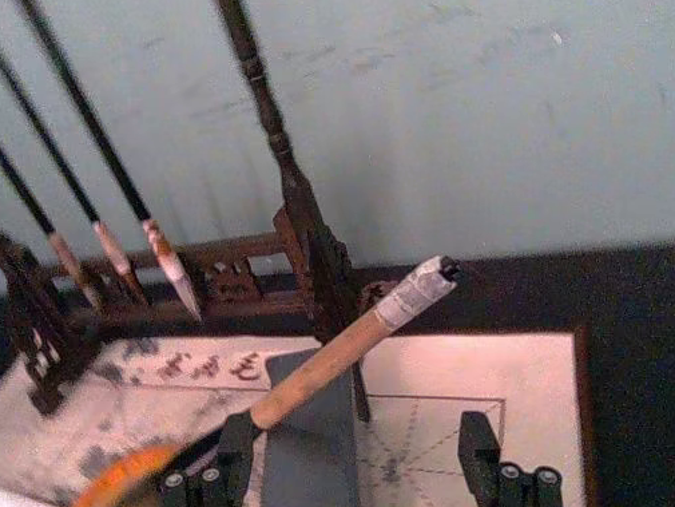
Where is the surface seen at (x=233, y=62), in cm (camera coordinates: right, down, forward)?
(-7.7, -14.2, 39.1)

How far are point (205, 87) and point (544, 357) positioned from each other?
31.3 cm

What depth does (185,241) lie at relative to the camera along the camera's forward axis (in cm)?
51.9

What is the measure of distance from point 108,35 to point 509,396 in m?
0.389

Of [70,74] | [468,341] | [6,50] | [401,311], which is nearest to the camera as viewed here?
[401,311]

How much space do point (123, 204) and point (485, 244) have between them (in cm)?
34.3

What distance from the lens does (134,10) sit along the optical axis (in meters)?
0.389

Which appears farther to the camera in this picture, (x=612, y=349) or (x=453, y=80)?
(x=453, y=80)

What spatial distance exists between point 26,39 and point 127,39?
3.95 inches

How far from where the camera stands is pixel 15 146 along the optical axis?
50.9 centimetres

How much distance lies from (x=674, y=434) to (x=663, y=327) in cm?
7.6

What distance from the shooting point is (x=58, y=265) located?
384 mm

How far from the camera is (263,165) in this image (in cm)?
43.8

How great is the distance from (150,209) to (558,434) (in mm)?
401

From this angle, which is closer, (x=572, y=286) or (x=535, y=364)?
(x=535, y=364)

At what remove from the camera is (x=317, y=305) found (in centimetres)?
31.1

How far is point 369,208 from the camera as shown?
43.2 centimetres

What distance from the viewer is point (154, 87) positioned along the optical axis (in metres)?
0.424

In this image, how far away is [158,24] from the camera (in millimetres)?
390

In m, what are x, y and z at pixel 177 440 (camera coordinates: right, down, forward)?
(-0.109, 0.127, 0.352)

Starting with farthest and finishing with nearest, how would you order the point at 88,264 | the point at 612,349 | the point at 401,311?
the point at 88,264
the point at 612,349
the point at 401,311

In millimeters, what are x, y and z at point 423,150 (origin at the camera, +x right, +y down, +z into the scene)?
(63, -76, 389)

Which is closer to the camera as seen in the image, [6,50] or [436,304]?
[436,304]
